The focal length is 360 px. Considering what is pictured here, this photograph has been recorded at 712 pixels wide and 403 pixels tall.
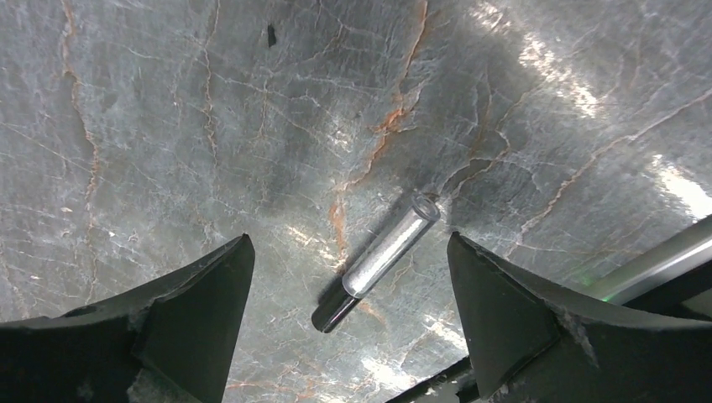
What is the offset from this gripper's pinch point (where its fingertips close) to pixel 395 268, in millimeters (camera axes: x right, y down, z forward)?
(21, 14, 24)

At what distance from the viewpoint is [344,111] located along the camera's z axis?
13.6cm

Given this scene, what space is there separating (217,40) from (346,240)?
0.097 metres

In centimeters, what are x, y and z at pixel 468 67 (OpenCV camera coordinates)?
(3.9, -4.5, 12.1)

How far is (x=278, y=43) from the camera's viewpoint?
12.7cm

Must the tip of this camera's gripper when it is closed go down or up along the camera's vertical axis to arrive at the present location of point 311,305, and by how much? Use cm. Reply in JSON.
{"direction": "down", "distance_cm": 3.8}

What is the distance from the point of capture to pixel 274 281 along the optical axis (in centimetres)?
19.0

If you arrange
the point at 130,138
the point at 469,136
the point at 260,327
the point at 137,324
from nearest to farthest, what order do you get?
the point at 137,324 < the point at 469,136 < the point at 130,138 < the point at 260,327

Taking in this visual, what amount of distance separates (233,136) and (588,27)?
13.0 centimetres

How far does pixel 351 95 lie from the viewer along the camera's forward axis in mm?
133

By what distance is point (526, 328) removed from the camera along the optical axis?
0.081m

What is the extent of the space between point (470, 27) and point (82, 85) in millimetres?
151

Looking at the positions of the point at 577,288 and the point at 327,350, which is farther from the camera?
the point at 327,350

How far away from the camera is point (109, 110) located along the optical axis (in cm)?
15.1

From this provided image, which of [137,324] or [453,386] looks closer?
[137,324]

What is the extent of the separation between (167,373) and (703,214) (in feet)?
0.607

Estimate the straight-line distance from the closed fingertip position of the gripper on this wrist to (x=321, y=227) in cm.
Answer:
2.3

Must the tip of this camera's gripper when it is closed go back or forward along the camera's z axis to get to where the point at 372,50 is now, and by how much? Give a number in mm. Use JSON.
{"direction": "back", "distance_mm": 26}

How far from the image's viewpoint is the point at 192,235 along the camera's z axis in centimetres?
18.2

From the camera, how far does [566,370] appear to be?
66 millimetres

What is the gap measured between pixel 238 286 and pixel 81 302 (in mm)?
169

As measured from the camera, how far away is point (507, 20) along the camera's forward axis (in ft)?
0.369

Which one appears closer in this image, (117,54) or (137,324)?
(137,324)

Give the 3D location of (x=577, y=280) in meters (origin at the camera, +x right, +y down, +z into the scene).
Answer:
(0.100, 0.035, 0.161)

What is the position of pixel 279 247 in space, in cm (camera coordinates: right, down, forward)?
(-3.7, 2.2, 17.7)

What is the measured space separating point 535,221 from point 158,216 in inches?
6.84

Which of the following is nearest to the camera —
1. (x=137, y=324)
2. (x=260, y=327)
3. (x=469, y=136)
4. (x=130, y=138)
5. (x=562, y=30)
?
(x=137, y=324)
